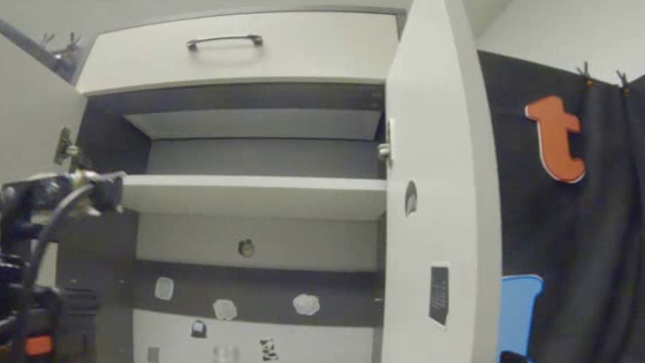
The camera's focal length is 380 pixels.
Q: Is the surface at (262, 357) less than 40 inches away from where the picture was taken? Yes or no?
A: Yes
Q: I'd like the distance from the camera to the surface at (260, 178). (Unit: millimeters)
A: 471
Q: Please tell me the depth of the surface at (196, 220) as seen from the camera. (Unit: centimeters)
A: 73.9
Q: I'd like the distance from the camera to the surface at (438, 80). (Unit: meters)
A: 0.254
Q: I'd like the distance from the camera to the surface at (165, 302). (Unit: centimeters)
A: 68.5
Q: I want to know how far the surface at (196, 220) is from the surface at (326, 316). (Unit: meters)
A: 0.349
